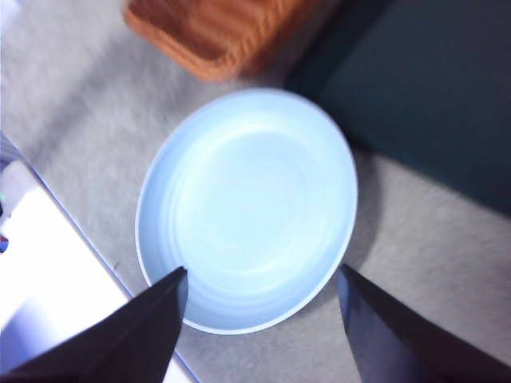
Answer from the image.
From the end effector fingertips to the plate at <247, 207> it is 7.5 in.
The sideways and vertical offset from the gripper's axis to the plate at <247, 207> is 0.5 in left and 2.1 in down.
